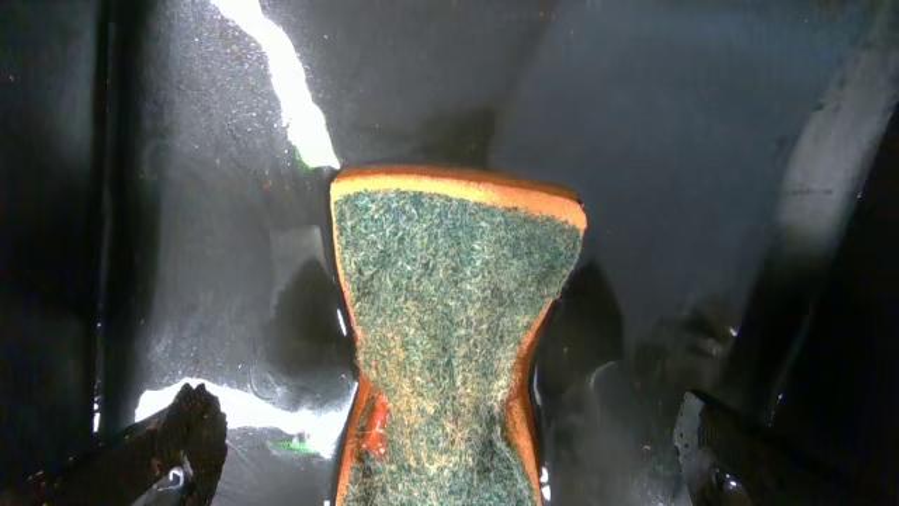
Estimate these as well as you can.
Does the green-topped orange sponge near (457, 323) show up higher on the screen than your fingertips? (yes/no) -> yes
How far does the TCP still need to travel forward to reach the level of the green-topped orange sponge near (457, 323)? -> approx. 9 mm
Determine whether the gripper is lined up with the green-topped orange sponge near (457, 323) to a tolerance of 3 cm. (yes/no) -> yes
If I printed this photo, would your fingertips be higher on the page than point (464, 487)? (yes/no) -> yes
